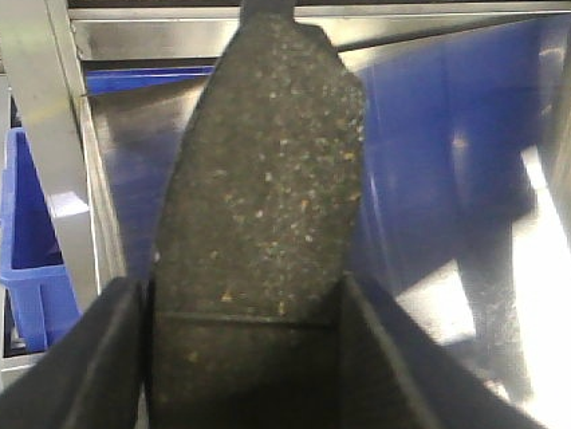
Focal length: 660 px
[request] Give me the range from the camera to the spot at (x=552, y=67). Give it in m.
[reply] 0.622 m
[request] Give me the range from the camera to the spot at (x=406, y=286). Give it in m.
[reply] 0.416 m
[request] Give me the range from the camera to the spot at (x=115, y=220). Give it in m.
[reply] 0.472 m
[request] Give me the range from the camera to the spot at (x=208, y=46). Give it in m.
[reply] 0.620 m
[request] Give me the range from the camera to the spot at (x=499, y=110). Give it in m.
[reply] 0.570 m
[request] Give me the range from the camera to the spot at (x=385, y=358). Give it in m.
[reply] 0.093 m
